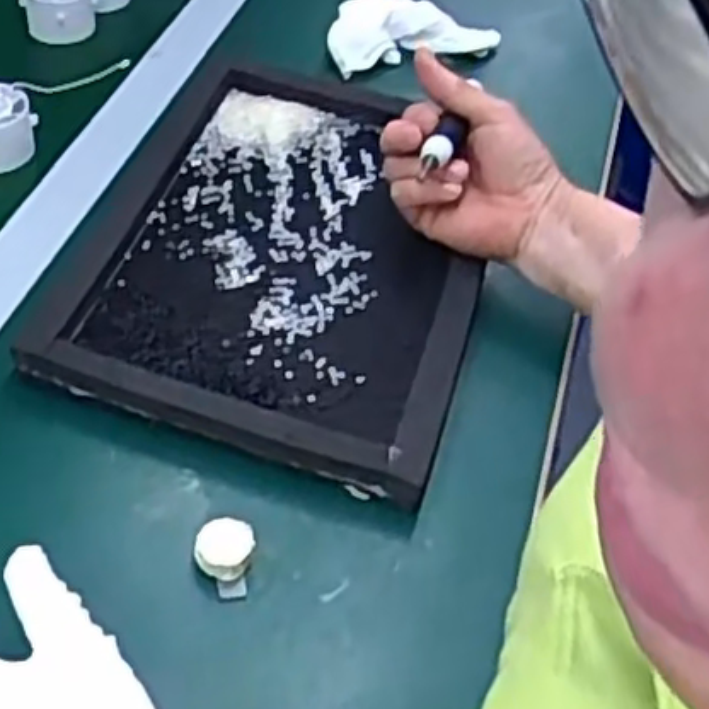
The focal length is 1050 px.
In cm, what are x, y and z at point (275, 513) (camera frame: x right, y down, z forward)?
(-3.9, 7.7, 51.3)

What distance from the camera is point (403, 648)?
1.566 feet

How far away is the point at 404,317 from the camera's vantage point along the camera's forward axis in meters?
0.594

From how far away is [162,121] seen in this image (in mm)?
703

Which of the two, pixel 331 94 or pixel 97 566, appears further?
pixel 331 94

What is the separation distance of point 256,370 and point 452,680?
0.604ft

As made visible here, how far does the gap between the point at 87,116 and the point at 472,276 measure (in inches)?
11.11

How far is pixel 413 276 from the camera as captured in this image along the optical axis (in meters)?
0.617

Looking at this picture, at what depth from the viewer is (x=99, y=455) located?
524 millimetres

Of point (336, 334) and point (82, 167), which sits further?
point (82, 167)

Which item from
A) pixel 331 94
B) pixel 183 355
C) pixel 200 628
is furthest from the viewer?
pixel 331 94

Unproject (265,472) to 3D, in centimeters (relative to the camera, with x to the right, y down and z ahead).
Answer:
(-4.5, 5.9, 52.7)

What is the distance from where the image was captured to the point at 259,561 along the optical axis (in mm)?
494

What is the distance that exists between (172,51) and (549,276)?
1.155 feet

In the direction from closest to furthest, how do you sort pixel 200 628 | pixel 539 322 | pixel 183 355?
pixel 200 628 < pixel 183 355 < pixel 539 322

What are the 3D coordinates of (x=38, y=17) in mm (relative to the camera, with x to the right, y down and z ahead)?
(-237, -253, 759)

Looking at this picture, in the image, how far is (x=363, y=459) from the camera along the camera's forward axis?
51.3cm

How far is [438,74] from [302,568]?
29.5 centimetres

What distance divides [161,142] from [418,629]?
366 mm

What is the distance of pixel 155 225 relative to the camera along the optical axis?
2.037 feet

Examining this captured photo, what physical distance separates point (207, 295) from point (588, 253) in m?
0.212

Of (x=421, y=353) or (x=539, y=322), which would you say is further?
(x=539, y=322)

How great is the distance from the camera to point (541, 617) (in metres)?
0.324
